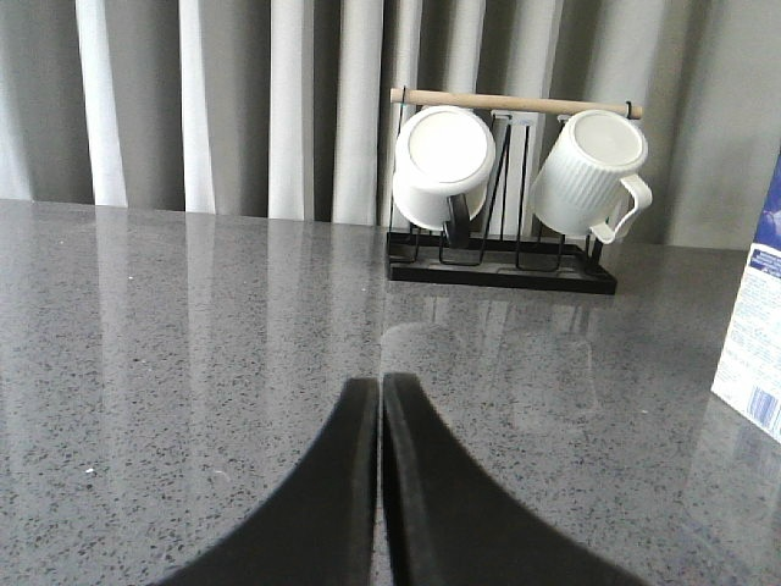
I need the width of the cup near (598, 155). Roughly is fine.
Answer:
4 in
What is the Euclidean distance between the mug rack near (516, 261) and the cup near (598, 155)? Roughly is fine.
Answer:
6 in
the depth at the mug rack? Roughly is fine.
Answer:
25 in
